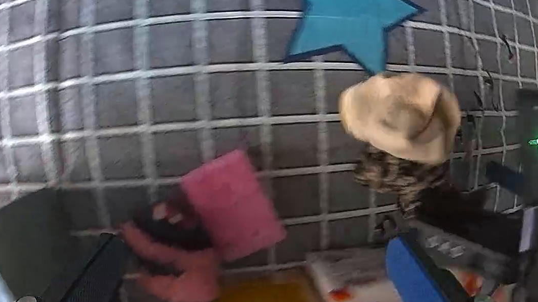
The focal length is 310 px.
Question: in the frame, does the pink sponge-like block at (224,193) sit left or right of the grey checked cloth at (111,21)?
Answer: Right.

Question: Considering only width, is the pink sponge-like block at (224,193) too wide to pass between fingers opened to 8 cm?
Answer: No.

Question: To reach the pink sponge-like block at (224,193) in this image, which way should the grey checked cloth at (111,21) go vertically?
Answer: Down.

